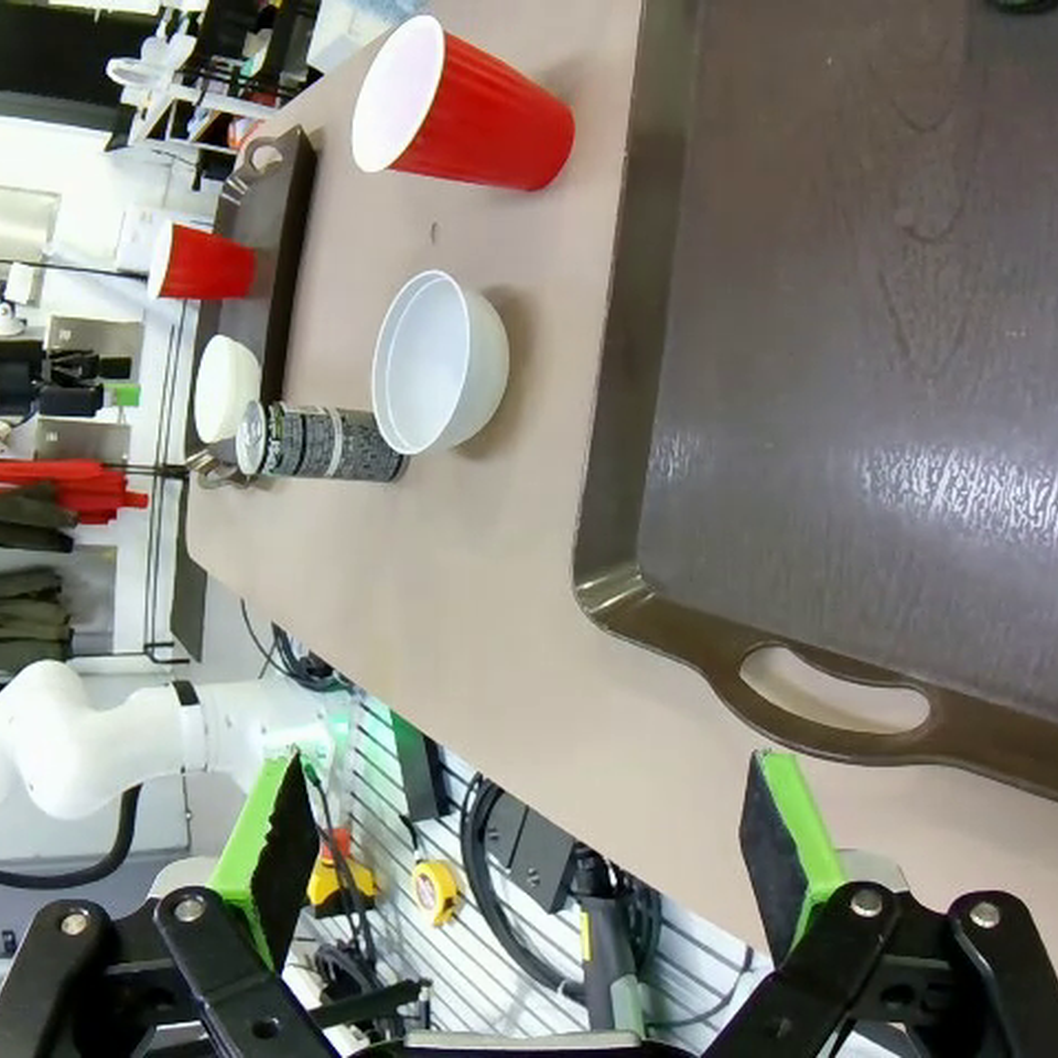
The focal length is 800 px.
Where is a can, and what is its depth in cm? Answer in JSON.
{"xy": [281, 441], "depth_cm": 51.6}
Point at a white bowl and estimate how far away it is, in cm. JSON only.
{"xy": [228, 380], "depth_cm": 77.0}
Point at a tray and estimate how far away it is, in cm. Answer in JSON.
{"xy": [898, 419], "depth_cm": 28.1}
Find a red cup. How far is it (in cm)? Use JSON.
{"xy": [444, 111], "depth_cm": 37.5}
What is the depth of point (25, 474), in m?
3.287
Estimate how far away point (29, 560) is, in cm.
351.4
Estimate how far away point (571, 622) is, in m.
0.435
